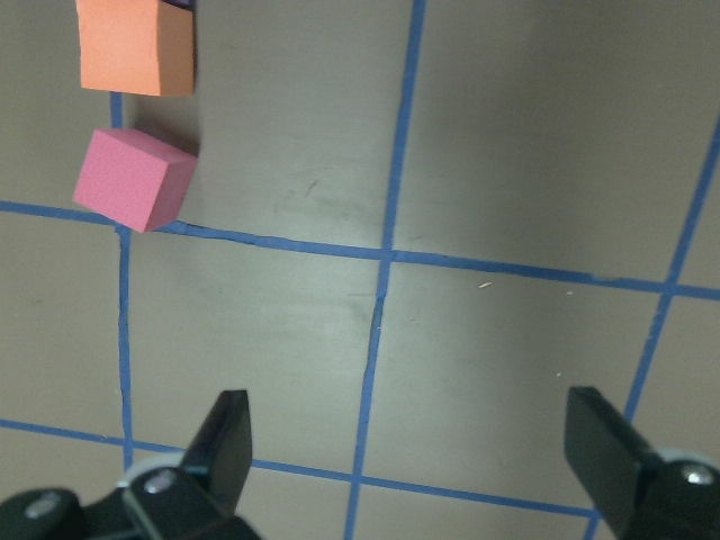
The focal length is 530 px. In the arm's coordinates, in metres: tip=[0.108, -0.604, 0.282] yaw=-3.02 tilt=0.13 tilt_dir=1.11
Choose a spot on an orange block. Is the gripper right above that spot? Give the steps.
Orange block: at (136, 42)
Going straight down, the gripper lands at: (415, 205)
Error right in the image ~ -0.190 m
Error up in the image ~ 0.126 m
Image right, in the arm's axes = (cos(yaw), sin(yaw)) = (cos(-3.02), sin(-3.02)) = (-0.993, -0.121)
Image up, in the arm's axes = (-sin(yaw), cos(yaw)) = (0.121, -0.993)
Move = error right * image right + error up * image up = -0.190 * (-0.993, -0.121) + 0.126 * (0.121, -0.993) = (0.204, -0.102) m
Target = tip + move = (0.108, -0.604) + (0.204, -0.102) = (0.312, -0.706) m
Length of the move = sqrt(0.204**2 + (-0.102)**2) = 0.228 m
Lined up (within 0.02 m)? 0.228 >= 0.02, so no
